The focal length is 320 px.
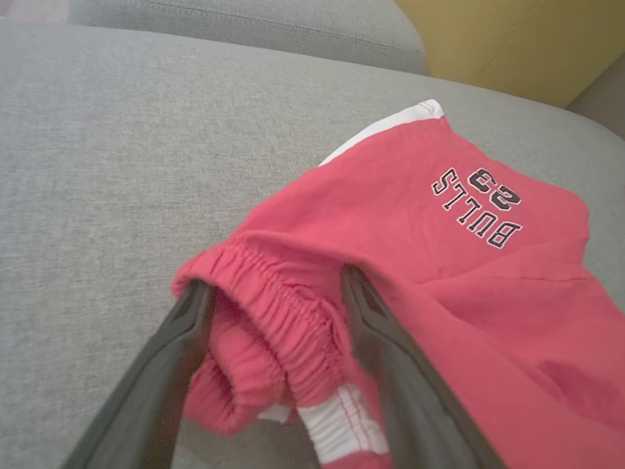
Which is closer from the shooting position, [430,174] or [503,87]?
[430,174]

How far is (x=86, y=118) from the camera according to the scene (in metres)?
0.170

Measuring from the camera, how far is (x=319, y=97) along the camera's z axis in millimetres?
264

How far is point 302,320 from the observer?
0.098 m

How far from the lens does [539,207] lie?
0.755 feet

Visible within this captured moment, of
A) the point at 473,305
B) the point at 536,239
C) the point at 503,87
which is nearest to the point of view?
the point at 473,305

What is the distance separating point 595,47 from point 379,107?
54.3 centimetres

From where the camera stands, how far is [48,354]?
0.103 m

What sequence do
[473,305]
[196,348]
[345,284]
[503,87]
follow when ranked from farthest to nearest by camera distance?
1. [503,87]
2. [473,305]
3. [345,284]
4. [196,348]

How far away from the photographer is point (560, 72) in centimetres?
59.5

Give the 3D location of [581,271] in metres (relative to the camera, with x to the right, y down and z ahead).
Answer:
(0.143, 0.020, 0.179)

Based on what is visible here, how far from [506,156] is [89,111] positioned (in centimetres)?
32.8

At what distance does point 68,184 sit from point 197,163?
0.215 feet

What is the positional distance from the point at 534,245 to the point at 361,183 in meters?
0.103

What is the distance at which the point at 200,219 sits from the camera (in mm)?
156

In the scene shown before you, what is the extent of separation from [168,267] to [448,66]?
64.4 cm

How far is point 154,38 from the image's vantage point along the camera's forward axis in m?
0.256

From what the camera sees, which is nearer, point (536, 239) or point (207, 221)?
point (207, 221)

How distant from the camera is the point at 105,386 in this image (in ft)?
0.344

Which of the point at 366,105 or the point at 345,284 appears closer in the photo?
the point at 345,284

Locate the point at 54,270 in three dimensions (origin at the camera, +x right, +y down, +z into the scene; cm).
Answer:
(-10.7, 1.5, 11.9)

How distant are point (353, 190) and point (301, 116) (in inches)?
3.44

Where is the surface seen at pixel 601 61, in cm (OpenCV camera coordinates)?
(51.5, -30.9, 60.5)
